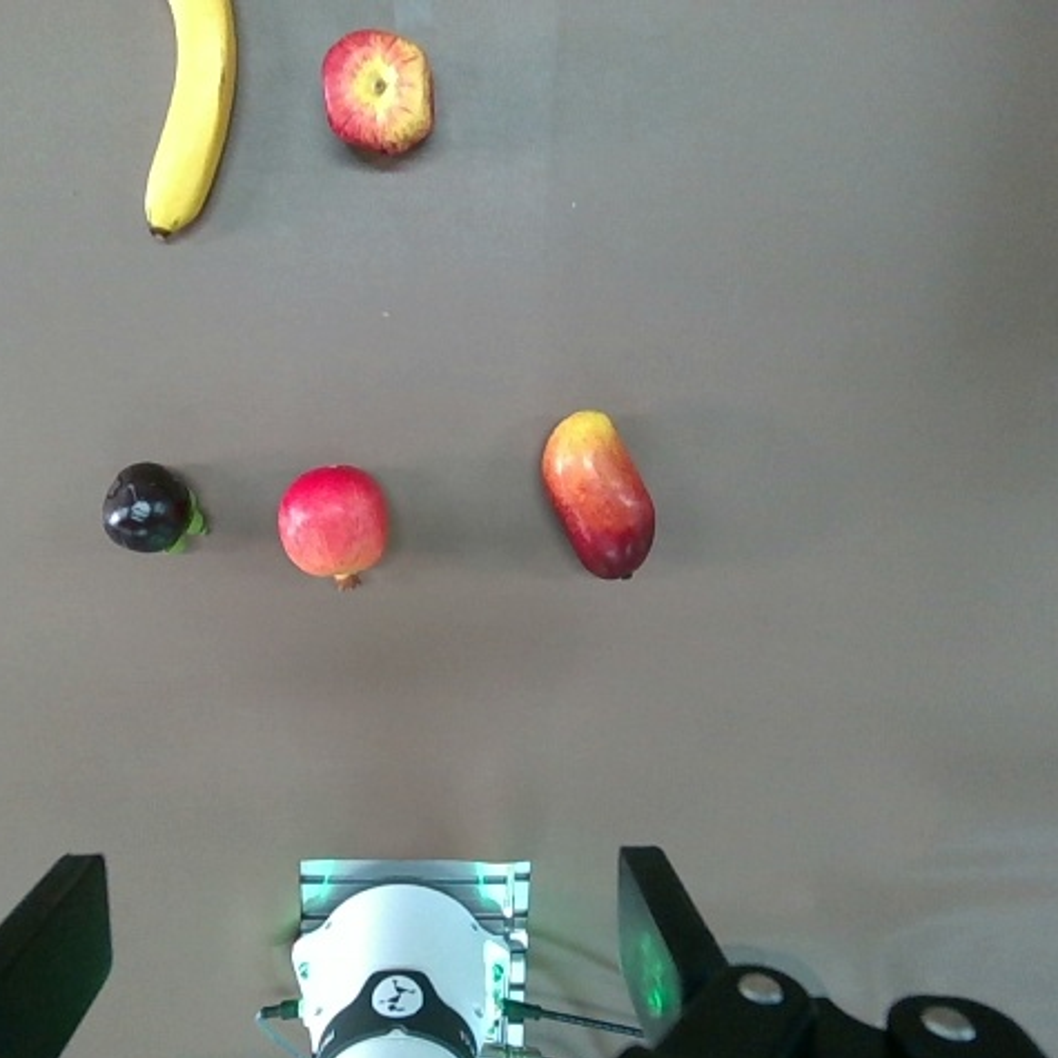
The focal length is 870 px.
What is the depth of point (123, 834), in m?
0.72
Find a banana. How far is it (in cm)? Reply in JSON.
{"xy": [206, 45], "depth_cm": 52.1}
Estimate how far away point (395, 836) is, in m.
0.72
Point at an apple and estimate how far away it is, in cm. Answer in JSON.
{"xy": [375, 67], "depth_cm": 50.1}
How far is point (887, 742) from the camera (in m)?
0.70
